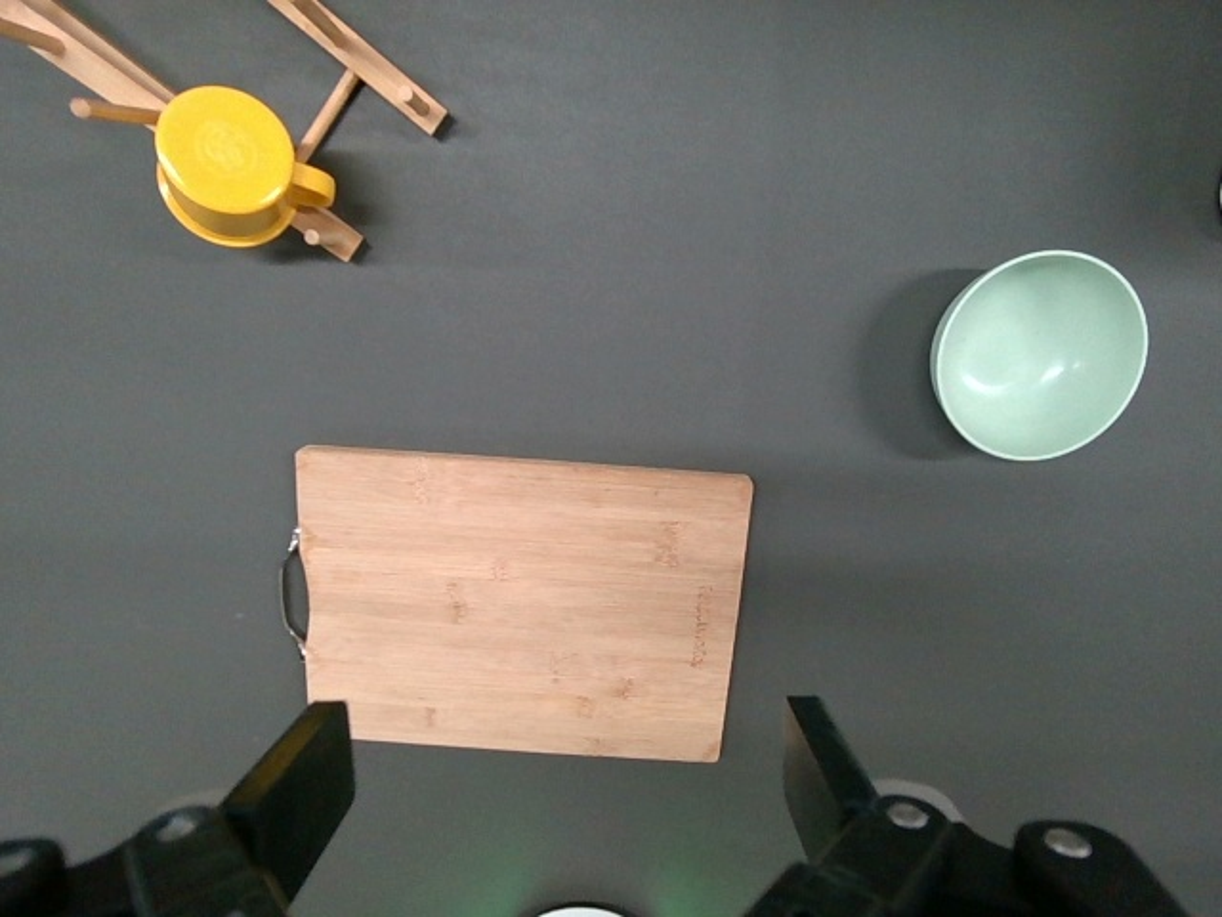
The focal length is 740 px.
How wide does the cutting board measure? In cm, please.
32.3 cm
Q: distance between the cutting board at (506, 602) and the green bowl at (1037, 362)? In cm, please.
41.7 cm
